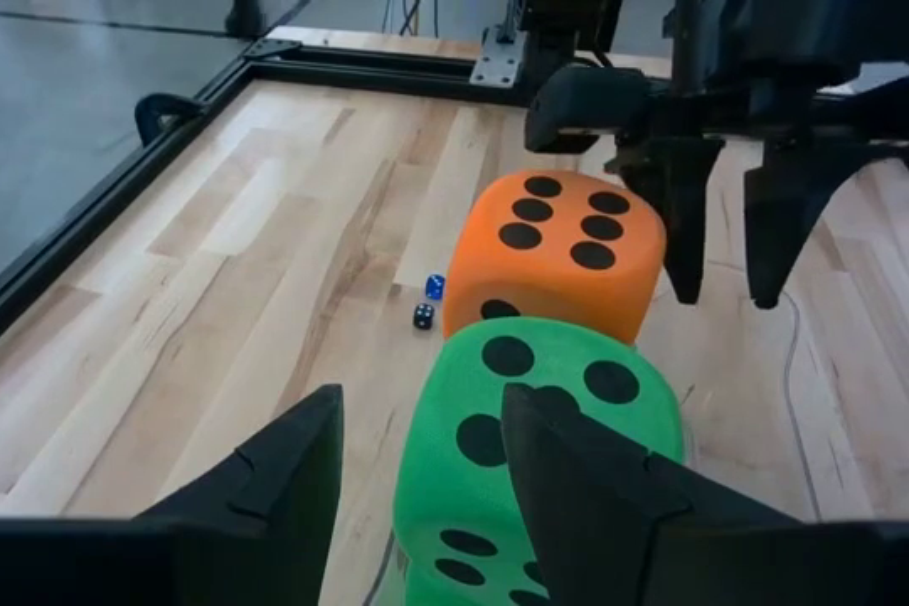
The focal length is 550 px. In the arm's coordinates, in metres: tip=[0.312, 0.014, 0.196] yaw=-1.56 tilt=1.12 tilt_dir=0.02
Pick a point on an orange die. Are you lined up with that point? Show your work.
Orange die: pixel (558, 260)
Spot straight below the gripper: (419, 511)
Error right in the image ≈ 0.058 m
Error up in the image ≈ 0.095 m
Image right, in the arm's axes = (cos(yaw), sin(yaw)) = (cos(-1.56), sin(-1.56)) = (0.011, -1.000)
Image up, in the arm's axes = (-sin(yaw), cos(yaw)) = (1.000, 0.011)
Move = error right * image right + error up * image up = 0.058 * (0.011, -1.000) + 0.095 * (1.000, 0.011) = (0.096, -0.057) m
Target = tip + move = (0.312, 0.014) + (0.096, -0.057) = (0.408, -0.043) m
Distance to move = sqrt(0.096^2 + (-0.057)^2) = 0.112 m
Lined up (within 0.02 m)? 0.112 >= 0.02, so no
